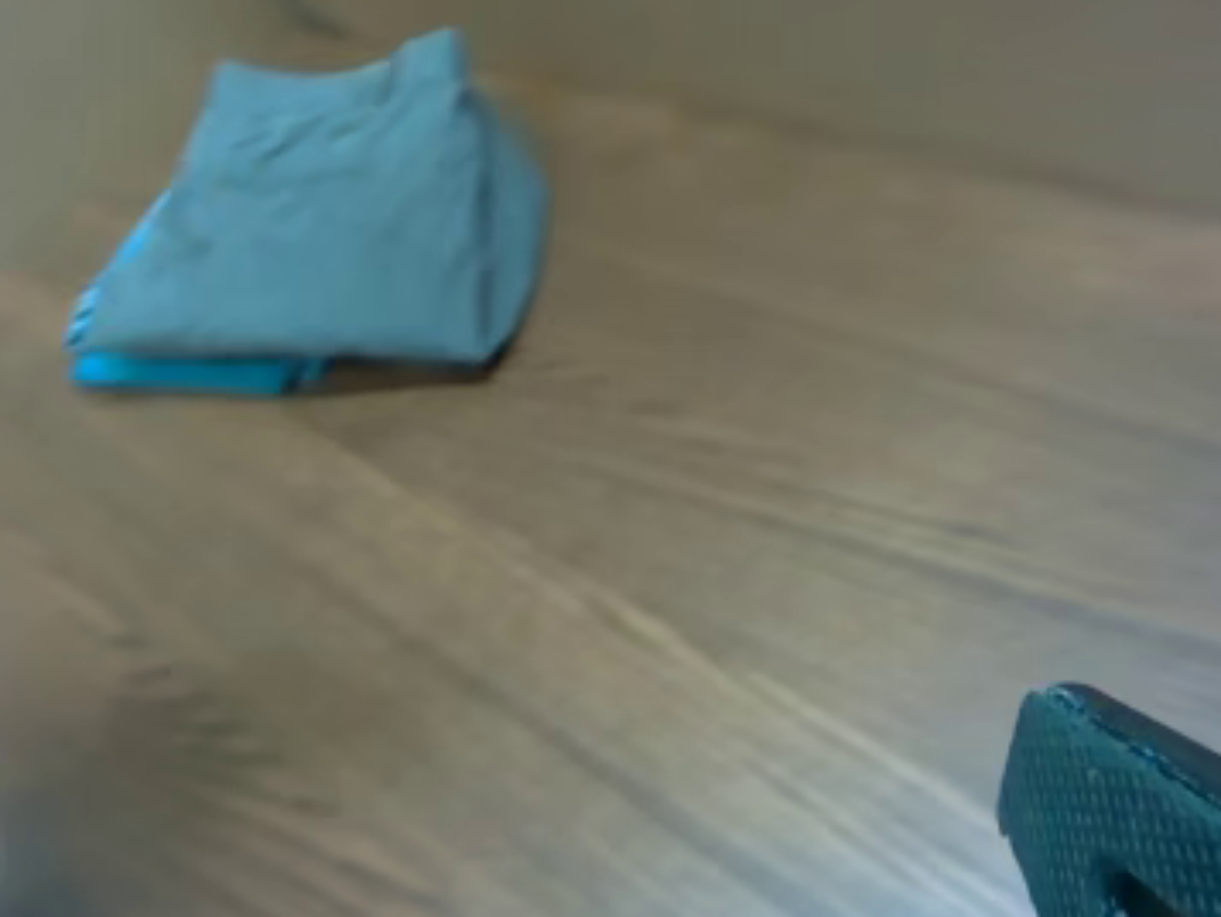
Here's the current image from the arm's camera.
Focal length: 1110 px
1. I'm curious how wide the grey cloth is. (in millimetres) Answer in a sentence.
From the image, the width of the grey cloth is estimated at 275 mm.
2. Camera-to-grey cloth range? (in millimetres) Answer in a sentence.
The distance between the lens and the grey cloth is 730 mm.
